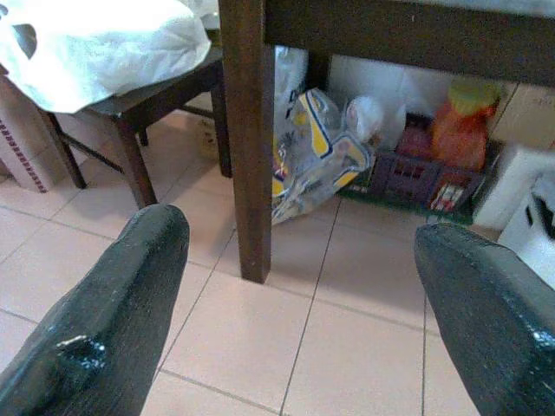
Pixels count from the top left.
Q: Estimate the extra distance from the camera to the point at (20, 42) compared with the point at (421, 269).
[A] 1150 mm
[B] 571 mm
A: B
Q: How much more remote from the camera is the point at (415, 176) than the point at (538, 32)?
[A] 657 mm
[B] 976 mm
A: A
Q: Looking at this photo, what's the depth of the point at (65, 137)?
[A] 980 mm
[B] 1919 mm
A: A
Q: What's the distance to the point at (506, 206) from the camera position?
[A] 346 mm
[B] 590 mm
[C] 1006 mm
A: C
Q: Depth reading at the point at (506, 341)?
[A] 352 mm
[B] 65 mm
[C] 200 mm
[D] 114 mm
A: B
